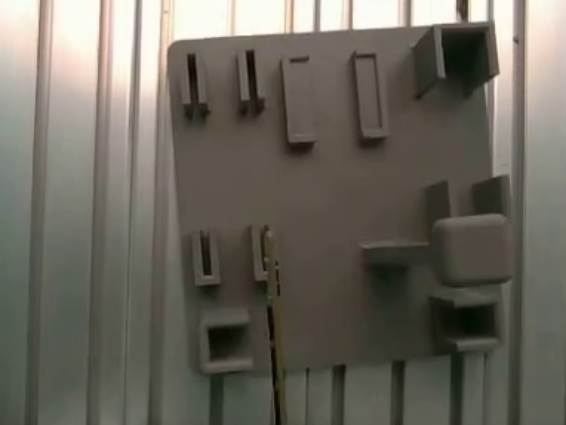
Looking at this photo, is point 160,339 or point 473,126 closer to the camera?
point 160,339

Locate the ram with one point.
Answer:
[276, 325]

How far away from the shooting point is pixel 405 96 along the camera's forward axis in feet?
1.295

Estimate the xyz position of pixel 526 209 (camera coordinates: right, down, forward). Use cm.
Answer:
(16.3, -0.2, 40.4)

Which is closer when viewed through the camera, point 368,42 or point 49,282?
point 49,282

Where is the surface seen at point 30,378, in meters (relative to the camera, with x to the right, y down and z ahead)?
(-0.162, 0.106, 0.361)

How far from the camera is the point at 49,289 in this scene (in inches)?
14.45

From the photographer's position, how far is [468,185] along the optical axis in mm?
394

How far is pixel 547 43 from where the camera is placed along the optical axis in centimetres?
41.6

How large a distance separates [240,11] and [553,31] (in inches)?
8.43

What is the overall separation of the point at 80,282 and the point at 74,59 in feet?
0.477

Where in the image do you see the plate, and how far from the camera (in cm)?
(341, 178), 38.5 cm

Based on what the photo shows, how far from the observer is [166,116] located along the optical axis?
0.386 metres

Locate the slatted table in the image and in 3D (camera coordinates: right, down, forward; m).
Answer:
[74, 178], at (-0.135, -0.022, 0.375)

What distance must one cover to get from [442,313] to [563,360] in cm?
9.8

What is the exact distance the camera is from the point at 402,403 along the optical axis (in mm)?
384

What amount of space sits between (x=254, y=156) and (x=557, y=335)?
0.236 m

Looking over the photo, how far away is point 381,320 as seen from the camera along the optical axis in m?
0.382

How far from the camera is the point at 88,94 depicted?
381mm
